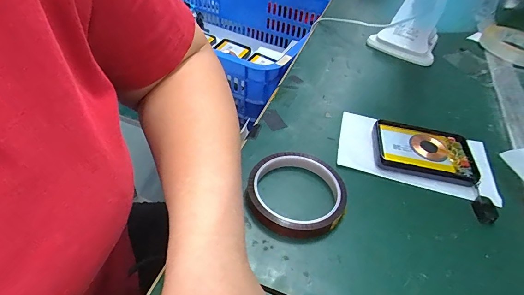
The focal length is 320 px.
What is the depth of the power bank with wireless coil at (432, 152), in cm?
36.5
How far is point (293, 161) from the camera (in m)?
0.30
